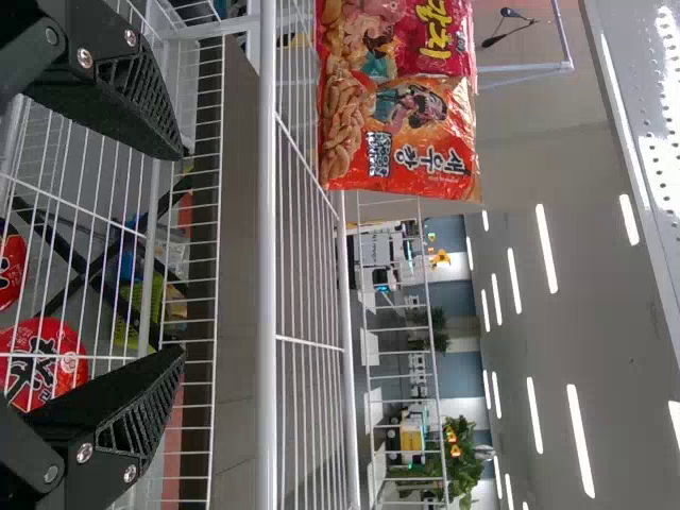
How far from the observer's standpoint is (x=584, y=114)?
1.52m

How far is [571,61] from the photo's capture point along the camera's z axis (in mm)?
1583

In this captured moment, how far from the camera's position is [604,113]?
1503 millimetres

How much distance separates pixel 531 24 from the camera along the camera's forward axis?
5.457 ft

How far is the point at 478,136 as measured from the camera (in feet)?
5.21
